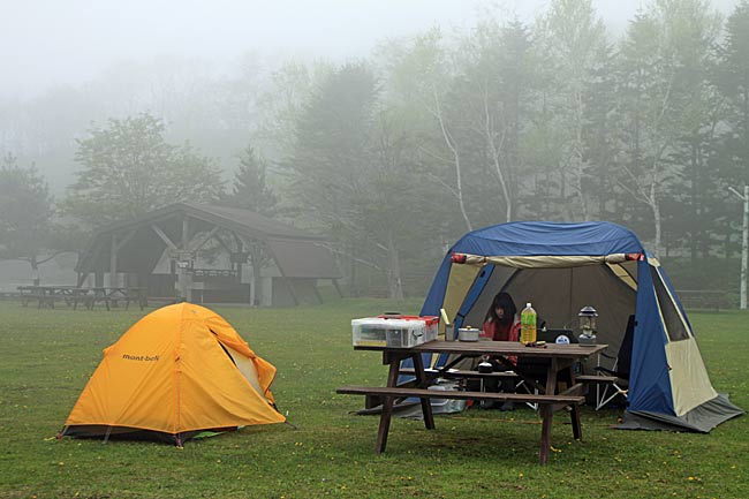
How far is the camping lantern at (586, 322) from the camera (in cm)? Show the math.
Edges: (588, 305), (588, 344)
Real span ≈ 37.5 cm
Span in pixels = 344 - 305 = 39 px
Focal length ≈ 870 px
Depth = focal length × real span / span in pixels = 870 × 37.5 / 39 = 836.5 cm
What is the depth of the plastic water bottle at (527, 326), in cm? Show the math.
Edges: (528, 302), (527, 345)
Real span ≈ 36.9 cm
Span in pixels = √((528 - 527)² + (345 - 302)²) = 43 px
Depth = focal length × real span / span in pixels = 870 × 36.9 / 43 = 746.6 cm
